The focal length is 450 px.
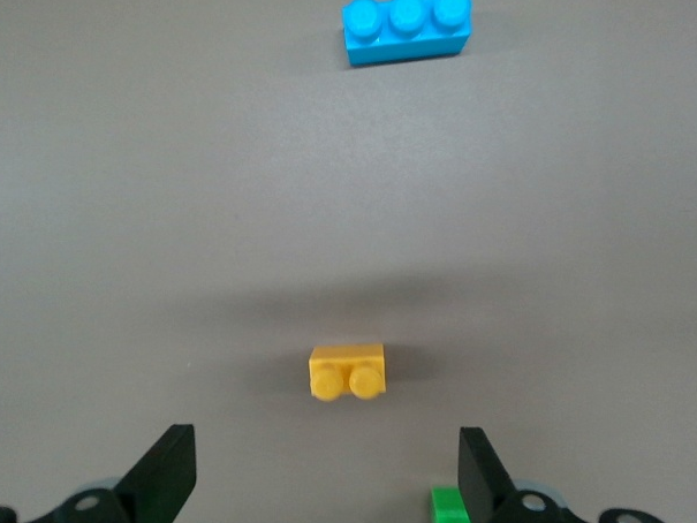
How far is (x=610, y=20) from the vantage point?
1.188ft

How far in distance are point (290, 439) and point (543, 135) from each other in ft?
1.167

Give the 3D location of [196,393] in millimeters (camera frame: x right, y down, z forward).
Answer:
(-143, 124, 419)

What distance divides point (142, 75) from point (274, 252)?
0.617ft

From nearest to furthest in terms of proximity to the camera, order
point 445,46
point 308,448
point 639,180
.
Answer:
1. point 445,46
2. point 639,180
3. point 308,448

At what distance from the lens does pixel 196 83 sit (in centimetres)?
38.3

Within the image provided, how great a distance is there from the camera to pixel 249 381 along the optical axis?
415 millimetres

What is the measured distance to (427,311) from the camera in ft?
1.311

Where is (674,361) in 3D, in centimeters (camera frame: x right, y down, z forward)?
(29.6, 9.1, 39.5)

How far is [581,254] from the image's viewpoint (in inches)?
15.24

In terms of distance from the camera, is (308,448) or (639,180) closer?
(639,180)

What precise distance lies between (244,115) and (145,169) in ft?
0.328

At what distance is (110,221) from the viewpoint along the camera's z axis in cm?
40.2

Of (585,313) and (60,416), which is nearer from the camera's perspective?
(585,313)

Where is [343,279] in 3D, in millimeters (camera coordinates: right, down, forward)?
(-4, 16, 399)

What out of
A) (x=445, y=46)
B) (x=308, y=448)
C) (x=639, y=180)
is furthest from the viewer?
(x=308, y=448)

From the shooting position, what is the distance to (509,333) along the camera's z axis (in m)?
0.399

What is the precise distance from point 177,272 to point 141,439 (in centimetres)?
16.9

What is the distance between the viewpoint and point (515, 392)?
405 mm

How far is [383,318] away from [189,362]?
18.4 cm

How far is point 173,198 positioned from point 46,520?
1.064 feet

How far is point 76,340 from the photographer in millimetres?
417

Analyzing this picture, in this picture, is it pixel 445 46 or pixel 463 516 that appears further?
pixel 463 516
